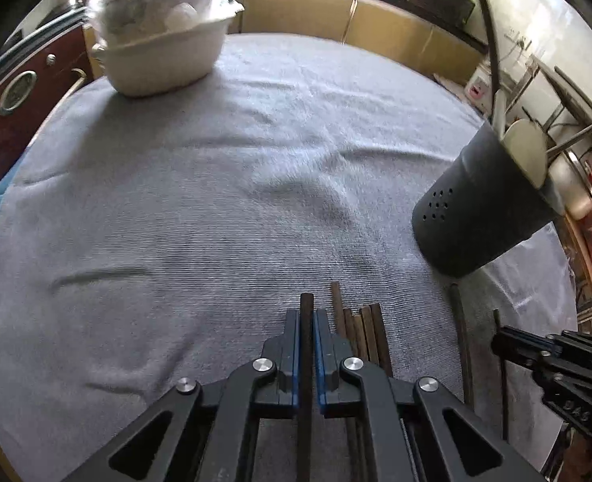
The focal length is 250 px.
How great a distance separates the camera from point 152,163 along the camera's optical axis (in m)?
0.161

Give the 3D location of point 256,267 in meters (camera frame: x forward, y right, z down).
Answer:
(0.137, -0.022, 0.015)

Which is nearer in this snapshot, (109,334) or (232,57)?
(109,334)

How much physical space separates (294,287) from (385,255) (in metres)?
0.065

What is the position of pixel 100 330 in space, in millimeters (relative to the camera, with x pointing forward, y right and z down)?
(101, -114, 49)

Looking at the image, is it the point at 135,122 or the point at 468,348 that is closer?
the point at 468,348

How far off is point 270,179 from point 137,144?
0.127 metres

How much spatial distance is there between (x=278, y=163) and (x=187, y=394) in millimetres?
160

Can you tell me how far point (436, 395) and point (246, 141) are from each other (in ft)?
0.655

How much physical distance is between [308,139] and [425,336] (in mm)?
176

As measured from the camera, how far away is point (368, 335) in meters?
0.127

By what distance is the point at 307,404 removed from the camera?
0.340ft

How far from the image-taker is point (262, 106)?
214 mm

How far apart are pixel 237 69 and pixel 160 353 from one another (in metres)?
0.317

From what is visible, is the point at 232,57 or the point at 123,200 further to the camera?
the point at 232,57

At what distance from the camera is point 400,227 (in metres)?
0.169

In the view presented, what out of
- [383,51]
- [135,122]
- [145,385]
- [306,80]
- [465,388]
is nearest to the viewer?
[145,385]

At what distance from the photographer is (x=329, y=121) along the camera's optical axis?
0.709 feet

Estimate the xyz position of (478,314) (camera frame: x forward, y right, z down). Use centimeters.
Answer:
(14.5, 14.2, 5.6)

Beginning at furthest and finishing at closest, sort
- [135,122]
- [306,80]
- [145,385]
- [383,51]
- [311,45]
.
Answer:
[383,51] → [311,45] → [306,80] → [135,122] → [145,385]

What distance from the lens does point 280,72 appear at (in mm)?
260

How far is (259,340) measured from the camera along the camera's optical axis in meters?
0.118

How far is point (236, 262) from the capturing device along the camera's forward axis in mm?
136
